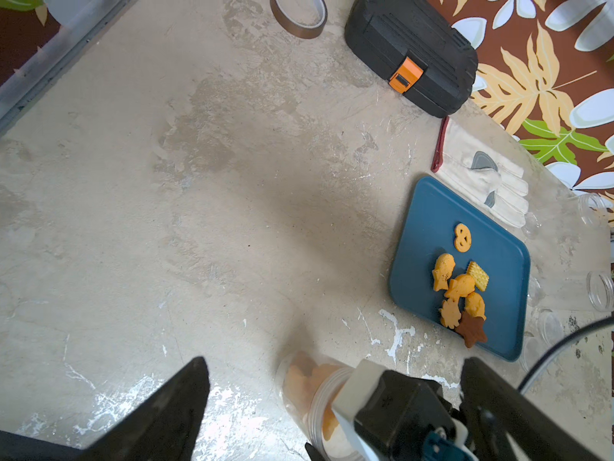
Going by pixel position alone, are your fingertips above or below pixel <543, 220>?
Below

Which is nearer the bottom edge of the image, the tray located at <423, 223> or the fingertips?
The fingertips

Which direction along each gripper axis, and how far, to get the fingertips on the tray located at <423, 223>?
Right 151 millimeters, then down 105 millimeters, then forward 334 millimeters

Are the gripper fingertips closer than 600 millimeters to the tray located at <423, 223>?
Yes

